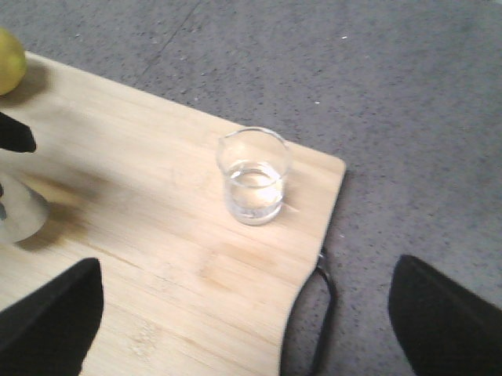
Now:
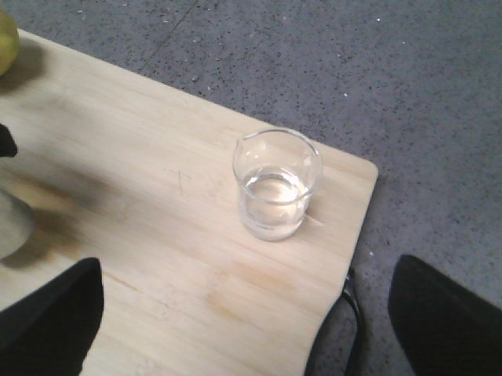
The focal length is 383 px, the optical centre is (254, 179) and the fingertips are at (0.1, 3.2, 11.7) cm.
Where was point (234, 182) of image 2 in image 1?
[221, 177]
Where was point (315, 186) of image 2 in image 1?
[287, 176]
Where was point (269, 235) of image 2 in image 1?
[251, 220]
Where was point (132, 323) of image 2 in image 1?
[136, 294]
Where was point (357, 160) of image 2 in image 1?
[326, 157]
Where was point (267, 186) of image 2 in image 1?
[248, 179]
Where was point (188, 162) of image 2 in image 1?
[180, 161]
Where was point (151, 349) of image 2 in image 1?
[152, 315]
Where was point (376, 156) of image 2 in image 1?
[344, 154]
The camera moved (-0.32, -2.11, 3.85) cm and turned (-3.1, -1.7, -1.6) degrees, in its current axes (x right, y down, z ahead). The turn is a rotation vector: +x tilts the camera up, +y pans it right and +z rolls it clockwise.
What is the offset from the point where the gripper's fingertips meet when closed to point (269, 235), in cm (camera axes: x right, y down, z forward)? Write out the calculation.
Same point in image 1: (251, 220)
Lens distortion: small
Without the rotation = (251, 220) rotated by (3.1, 1.7, 1.6) degrees = (262, 199)
Shift in y = 199 - 235 = -36 px
Pixels from centre = 199 - 179 = 20 px
Depth = (focal length × move down - pixels from centre × move ahead) / shift = (383 × (-2.11) - 20 × 3.85) / (-36) = (-808.13 - 77) / (-36) = -885.13 / (-36) = 24.6 cm
Right of the camera = (x - centre x) × depth / focal length = (269 - 254) × 24.6 / 383 = 1.0 cm
Down from the camera = (y - centre y) × depth / focal length = (235 - 179) × 24.6 / 383 = 3.6 cm
Offset = (right, down, depth) - fingertips = (1.0, 3.6, 24.6) - (0.1, 3.2, 11.7) = (0.9, 0.4, 12.9) cm
Would closing now pinch that exact spot? no
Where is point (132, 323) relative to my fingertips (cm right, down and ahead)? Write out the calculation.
Same point in image 1: (136, 294)
Lens distortion: small
Without the rotation = (136, 294) rotated by (3.1, 1.7, 1.6) degrees = (147, 268)
Shift in y = 268 - 323 = -55 px
Pixels from centre = 268 - 179 = 89 px
Depth = (focal length × move down - pixels from centre × move ahead) / shift = (383 × (-2.11) - 89 × 3.85) / (-55) = (-808.13 - 342.65) / (-55) = -1150.78 / (-55) = 20.9 cm
Right of the camera = (x - centre x) × depth / focal length = (132 - 254) × 20.9 / 383 = -6.7 cm
Down from the camera = (y - centre y) × depth / focal length = (323 - 179) × 20.9 / 383 = 7.9 cm
Offset = (right, down, depth) - fingertips = (-6.7, 7.9, 20.9) - (0.1, 3.2, 11.7) = (-6.8, 4.7, 9.2) cm
Would closing now pinch that exact spot? no
